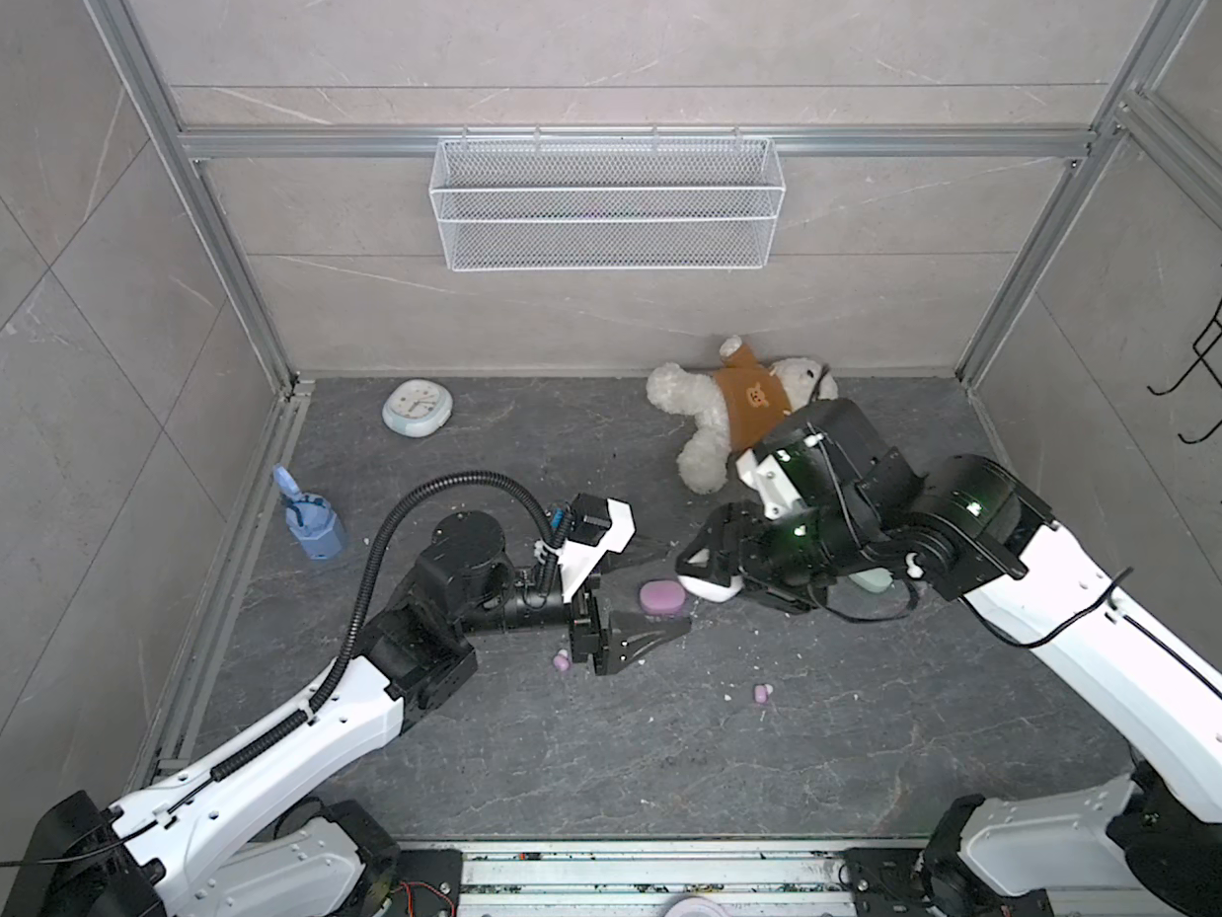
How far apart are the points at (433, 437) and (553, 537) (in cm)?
62.6
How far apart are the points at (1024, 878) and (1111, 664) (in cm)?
30.3
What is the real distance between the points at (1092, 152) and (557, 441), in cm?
82.9
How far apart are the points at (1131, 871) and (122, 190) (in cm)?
113.5
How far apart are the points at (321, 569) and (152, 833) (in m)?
0.59
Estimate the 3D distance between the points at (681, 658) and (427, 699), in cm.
44.4
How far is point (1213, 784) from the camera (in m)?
0.40
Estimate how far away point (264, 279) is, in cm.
111.5
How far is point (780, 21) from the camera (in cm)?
83.4
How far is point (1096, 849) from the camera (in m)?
0.51
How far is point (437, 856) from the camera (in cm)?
76.1
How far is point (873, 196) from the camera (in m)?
1.02
